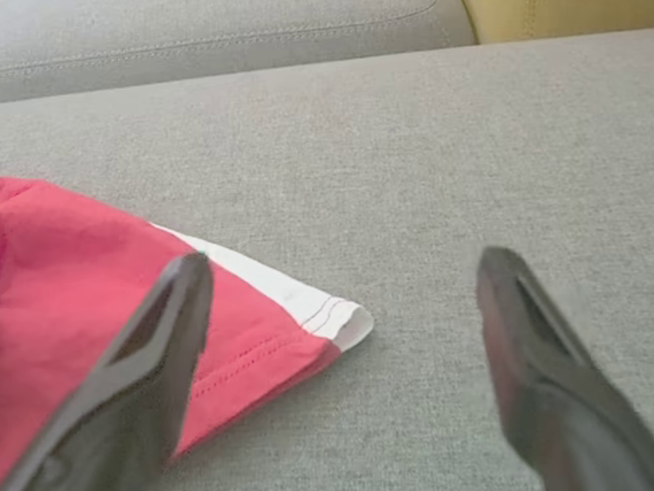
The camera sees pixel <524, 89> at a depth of 15.3 inches.
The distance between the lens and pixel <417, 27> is 24.9 inches.
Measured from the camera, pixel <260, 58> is 24.7 inches away.
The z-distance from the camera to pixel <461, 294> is 10.3 inches.
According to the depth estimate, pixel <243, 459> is 8.8 inches from the camera.
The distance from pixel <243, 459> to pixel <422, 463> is 2.3 inches.
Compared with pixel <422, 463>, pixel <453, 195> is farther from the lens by 3.7 inches.
